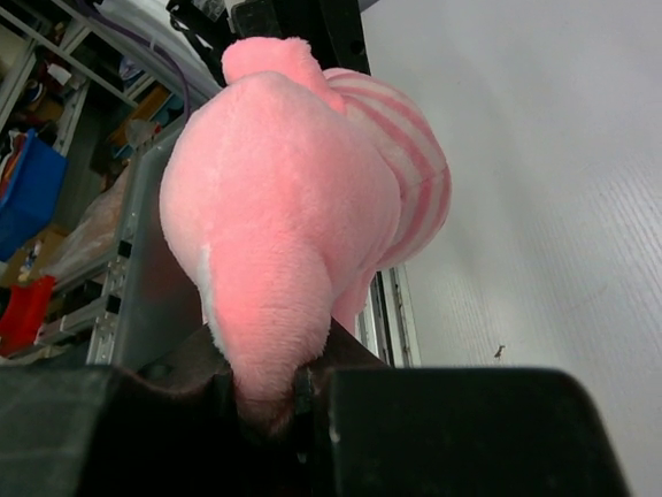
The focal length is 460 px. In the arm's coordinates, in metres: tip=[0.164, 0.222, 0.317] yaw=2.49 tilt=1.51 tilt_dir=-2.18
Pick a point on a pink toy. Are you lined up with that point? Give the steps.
Pink toy: pixel (306, 183)
Going straight down, the gripper lands at: (524, 431)
Offset right in the picture: about 0.038 m (measured parallel to the ground, though from here the point appears left of the landing spot)
Offset up in the picture: about -0.004 m
Picture right, in the arm's axes = (cos(yaw), sin(yaw)) = (cos(2.49), sin(2.49)) = (-0.795, 0.606)
Picture up, in the arm's axes = (-sin(yaw), cos(yaw)) = (-0.606, -0.795)
Move = offset right * picture right + offset up * picture up = 0.038 * (-0.795, 0.606) + (-0.004) * (-0.606, -0.795) = (-0.028, 0.026) m
New position = tip + move = (0.164, 0.222) + (-0.028, 0.026) = (0.136, 0.248) m
Length of the move = sqrt((-0.028)^2 + 0.026^2) = 0.038 m
Lined up (within 0.02 m)? 0.038 >= 0.02, so no
